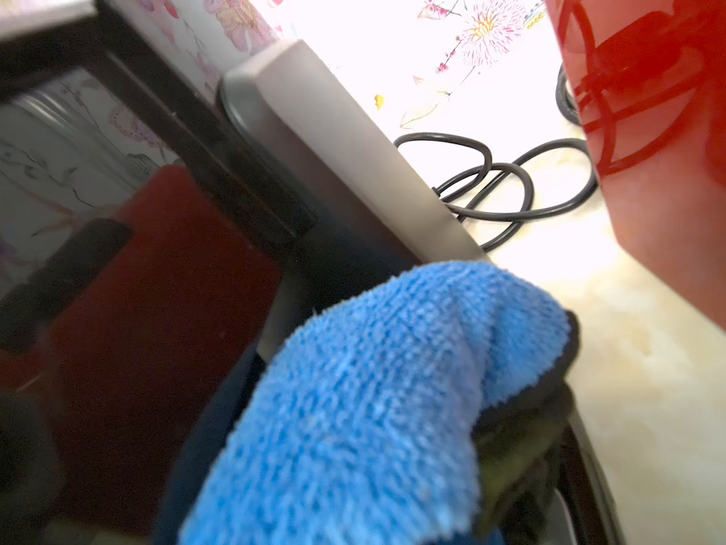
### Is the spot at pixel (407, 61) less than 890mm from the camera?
yes

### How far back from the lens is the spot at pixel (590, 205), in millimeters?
203

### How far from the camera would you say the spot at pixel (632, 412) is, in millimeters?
136

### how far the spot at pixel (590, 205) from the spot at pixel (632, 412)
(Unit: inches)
4.8

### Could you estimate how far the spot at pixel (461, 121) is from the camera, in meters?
0.400

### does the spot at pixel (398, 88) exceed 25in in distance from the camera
no

